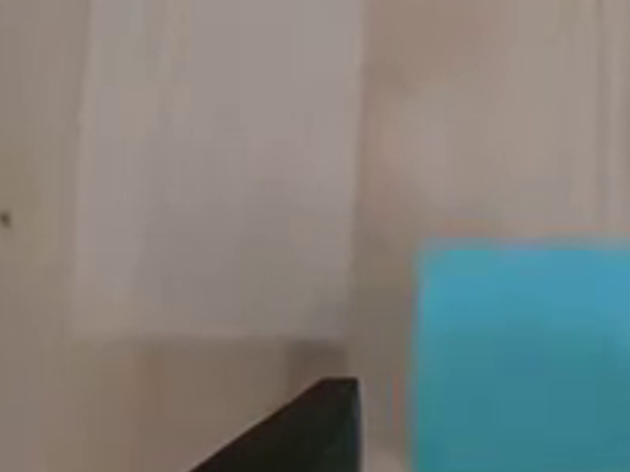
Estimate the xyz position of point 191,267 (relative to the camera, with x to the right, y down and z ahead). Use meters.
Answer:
(-0.017, 0.005, 0.155)

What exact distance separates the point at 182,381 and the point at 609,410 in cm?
6.5

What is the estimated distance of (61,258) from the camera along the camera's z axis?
15.9cm

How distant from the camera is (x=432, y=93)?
0.151 metres

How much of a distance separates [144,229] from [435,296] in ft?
0.178

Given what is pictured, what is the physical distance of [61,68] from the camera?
0.164 m

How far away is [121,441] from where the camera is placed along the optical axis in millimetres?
154

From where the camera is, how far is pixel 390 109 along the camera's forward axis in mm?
152

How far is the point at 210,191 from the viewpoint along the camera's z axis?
15.6 centimetres

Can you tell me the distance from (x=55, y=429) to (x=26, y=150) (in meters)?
0.042

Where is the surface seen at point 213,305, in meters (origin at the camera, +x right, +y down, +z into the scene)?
(-0.014, 0.010, 0.153)

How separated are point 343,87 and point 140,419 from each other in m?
0.057

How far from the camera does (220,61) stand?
0.158m

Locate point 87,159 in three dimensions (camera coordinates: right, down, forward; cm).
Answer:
(-3.3, -1.1, 16.1)

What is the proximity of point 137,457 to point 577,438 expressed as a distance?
0.222ft

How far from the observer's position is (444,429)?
4.65 inches

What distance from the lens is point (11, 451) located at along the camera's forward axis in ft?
0.515
